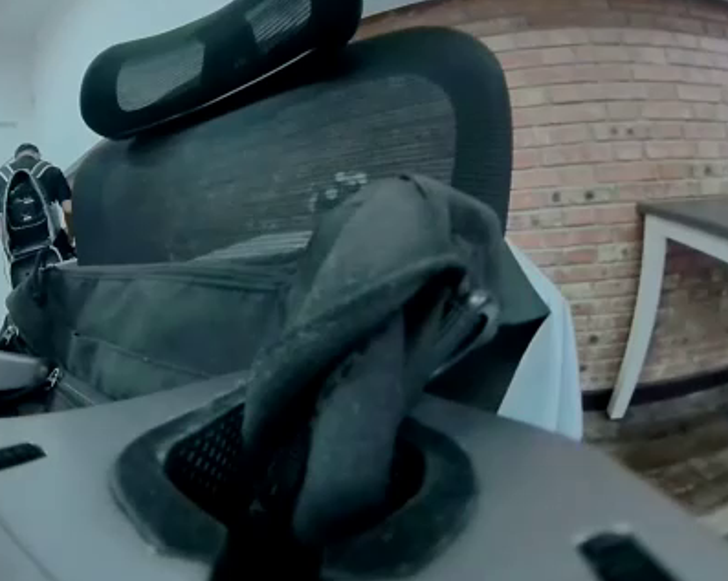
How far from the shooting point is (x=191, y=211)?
0.218 m

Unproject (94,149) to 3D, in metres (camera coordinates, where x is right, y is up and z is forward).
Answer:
(-0.365, 0.185, 0.231)

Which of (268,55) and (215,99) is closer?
(268,55)

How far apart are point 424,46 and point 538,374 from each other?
332mm

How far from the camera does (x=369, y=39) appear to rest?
16.9 cm

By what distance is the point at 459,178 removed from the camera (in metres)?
0.175

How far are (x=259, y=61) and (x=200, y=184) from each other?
12.8cm

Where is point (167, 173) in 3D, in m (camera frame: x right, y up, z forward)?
(-0.198, 0.117, 0.218)

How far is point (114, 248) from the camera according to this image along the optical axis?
240 millimetres

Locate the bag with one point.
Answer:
(345, 327)

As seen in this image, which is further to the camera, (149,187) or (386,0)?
(386,0)

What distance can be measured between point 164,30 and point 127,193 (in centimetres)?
112.8

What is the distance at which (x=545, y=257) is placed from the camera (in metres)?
0.786

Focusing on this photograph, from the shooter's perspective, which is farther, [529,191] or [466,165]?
[529,191]

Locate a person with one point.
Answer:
(26, 209)

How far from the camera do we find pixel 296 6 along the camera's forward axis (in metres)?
0.149

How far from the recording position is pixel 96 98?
0.175 m

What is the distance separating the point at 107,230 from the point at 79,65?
75.34 inches

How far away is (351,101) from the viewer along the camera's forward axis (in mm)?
180
